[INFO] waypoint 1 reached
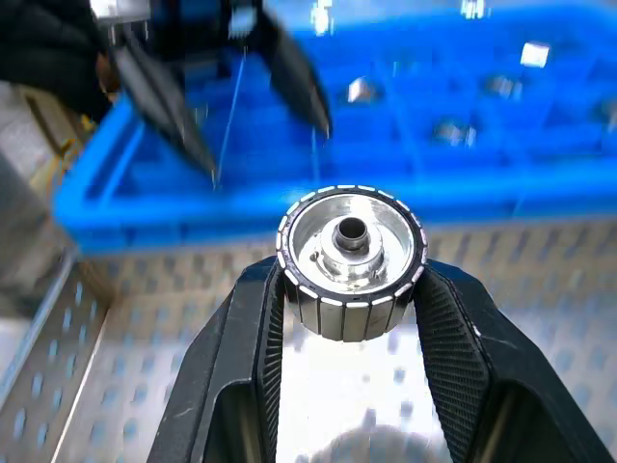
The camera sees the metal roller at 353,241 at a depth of 8.4 cm.
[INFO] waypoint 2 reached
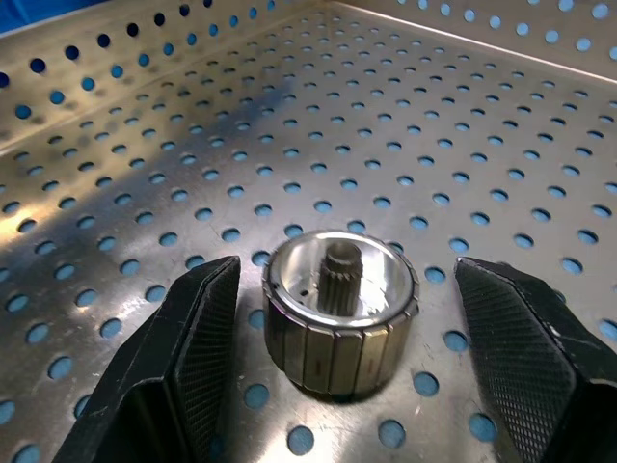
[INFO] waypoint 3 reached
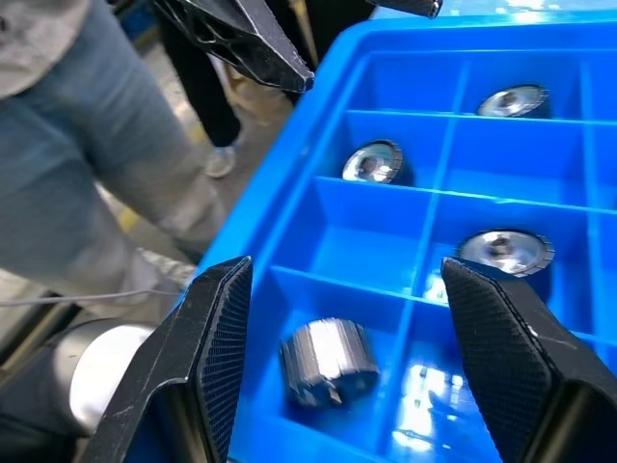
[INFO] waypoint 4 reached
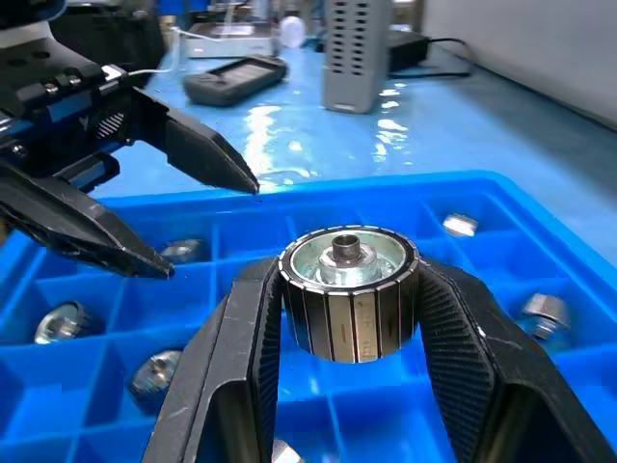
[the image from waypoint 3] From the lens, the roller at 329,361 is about 13.4 cm away.
